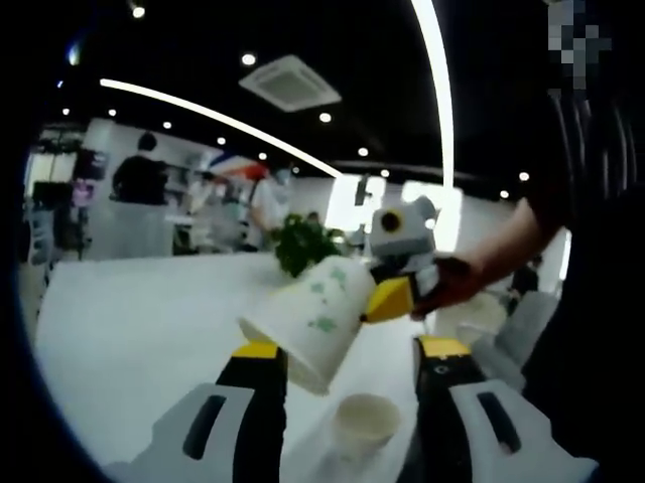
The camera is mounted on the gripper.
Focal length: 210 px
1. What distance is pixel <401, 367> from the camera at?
0.44m
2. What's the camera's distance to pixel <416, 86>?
1.94m
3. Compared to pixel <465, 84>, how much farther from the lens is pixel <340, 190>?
4.13m
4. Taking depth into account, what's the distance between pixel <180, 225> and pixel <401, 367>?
2.80m
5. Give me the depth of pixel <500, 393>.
0.05m
